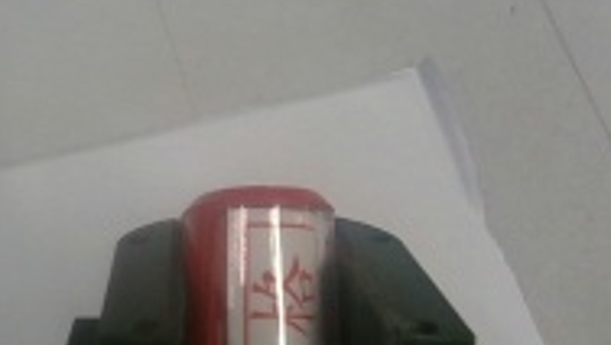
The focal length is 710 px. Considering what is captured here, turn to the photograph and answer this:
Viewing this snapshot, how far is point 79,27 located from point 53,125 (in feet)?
0.084

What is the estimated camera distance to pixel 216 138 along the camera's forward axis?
6.36 inches

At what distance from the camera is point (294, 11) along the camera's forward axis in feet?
0.584

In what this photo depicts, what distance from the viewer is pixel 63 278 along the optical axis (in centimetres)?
14.4

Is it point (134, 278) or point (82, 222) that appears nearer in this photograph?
point (134, 278)

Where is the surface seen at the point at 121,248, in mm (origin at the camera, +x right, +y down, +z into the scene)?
(-25, 10, 94)

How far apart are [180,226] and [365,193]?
0.066m

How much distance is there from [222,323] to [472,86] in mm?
111

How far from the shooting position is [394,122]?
170mm

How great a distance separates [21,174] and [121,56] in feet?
0.121

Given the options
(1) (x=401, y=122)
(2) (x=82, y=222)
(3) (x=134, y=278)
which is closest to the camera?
(3) (x=134, y=278)

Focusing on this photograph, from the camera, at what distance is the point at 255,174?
160 millimetres

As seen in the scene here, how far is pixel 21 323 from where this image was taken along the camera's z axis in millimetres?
139

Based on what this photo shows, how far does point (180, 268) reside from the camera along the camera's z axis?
90mm

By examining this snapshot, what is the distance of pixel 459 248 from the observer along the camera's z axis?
16.2 centimetres

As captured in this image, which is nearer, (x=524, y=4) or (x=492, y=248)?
(x=492, y=248)

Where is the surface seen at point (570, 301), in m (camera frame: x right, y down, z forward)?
(0.057, 0.029, 0.163)

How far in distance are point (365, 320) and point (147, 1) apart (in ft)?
0.380

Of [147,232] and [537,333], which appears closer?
[147,232]

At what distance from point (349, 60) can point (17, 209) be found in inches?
3.35

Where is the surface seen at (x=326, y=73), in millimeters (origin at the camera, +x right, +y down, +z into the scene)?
(4, -23, 173)

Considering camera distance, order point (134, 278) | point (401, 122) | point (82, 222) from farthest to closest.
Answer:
point (401, 122) > point (82, 222) > point (134, 278)

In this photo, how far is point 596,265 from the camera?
16.7 centimetres
